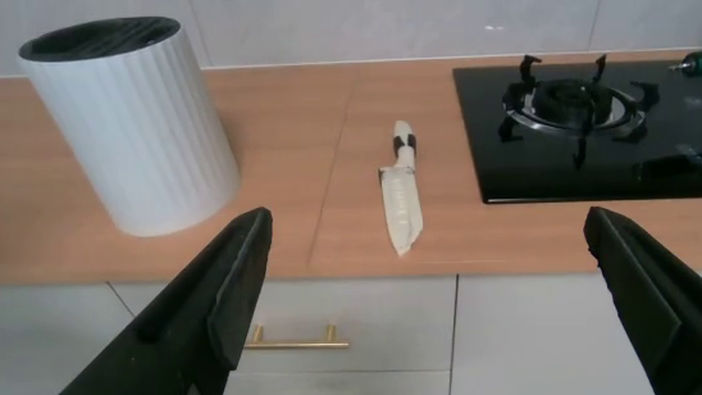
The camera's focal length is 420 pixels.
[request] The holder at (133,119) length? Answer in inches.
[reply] 9.1
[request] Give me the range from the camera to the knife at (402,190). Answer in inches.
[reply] 19.5
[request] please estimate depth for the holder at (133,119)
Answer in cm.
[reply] 38.8
